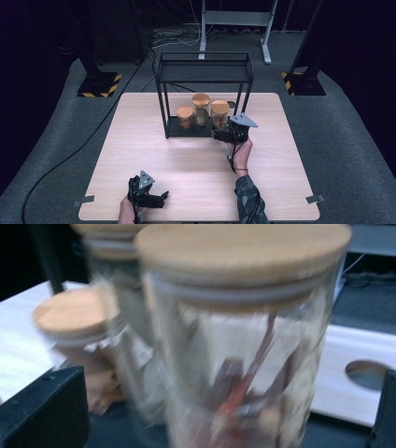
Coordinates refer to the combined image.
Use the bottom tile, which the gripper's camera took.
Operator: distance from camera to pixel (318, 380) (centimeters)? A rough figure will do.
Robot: 29 cm
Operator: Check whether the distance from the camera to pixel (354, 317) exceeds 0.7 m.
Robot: yes
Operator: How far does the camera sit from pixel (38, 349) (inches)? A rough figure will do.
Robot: 15 in
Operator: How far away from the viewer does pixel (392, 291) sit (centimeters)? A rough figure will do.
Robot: 180 cm
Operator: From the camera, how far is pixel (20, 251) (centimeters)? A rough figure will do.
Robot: 131 cm
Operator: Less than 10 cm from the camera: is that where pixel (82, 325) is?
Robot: no
